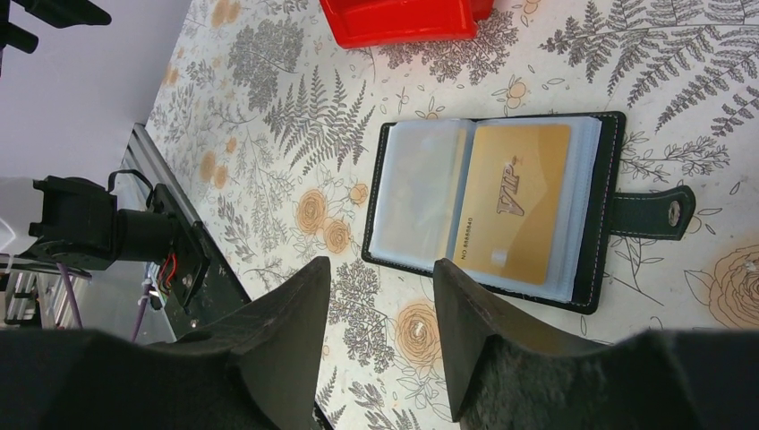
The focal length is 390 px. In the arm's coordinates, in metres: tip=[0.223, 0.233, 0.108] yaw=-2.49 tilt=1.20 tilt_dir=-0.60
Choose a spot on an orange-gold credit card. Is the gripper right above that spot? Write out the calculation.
Orange-gold credit card: at (515, 202)
Going straight down, the gripper lands at: (494, 278)
Offset right in the picture ≈ 0.020 m
Offset up in the picture ≈ 0.040 m
Picture right, in the arm's axes = (cos(yaw), sin(yaw)) = (cos(-2.49), sin(-2.49)) = (-0.795, -0.606)
Picture up, in the arm's axes = (-sin(yaw), cos(yaw)) = (0.606, -0.795)
Move = offset right * picture right + offset up * picture up = 0.020 * (-0.795, -0.606) + 0.040 * (0.606, -0.795) = (0.008, -0.044) m
Target = tip + move = (0.223, 0.233) + (0.008, -0.044) = (0.231, 0.189) m
Length of the move = sqrt(0.008^2 + (-0.044)^2) = 0.045 m
Lined up (within 0.02 m)? 0.045 >= 0.02, so no
